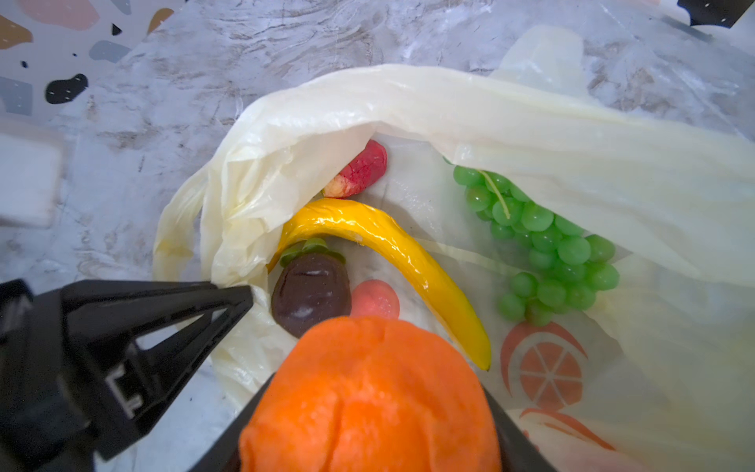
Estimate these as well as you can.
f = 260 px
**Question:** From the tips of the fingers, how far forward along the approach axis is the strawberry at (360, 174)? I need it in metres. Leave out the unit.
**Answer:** 0.152

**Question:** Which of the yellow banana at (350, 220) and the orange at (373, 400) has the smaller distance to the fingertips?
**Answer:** orange

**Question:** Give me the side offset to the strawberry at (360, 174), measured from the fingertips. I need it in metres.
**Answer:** 0.011 left

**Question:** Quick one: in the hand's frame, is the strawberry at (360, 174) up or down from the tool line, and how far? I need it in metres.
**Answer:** 0.032 up

